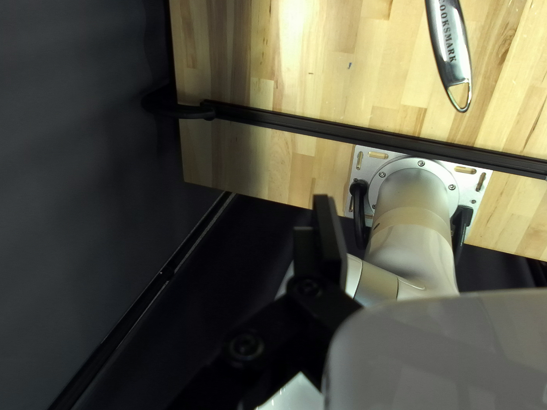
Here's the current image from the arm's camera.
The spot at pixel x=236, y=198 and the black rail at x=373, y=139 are 25.2 inches apart.
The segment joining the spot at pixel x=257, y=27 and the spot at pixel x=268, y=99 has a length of 3.8 inches.
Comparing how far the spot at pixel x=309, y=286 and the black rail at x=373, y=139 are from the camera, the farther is the black rail at x=373, y=139.
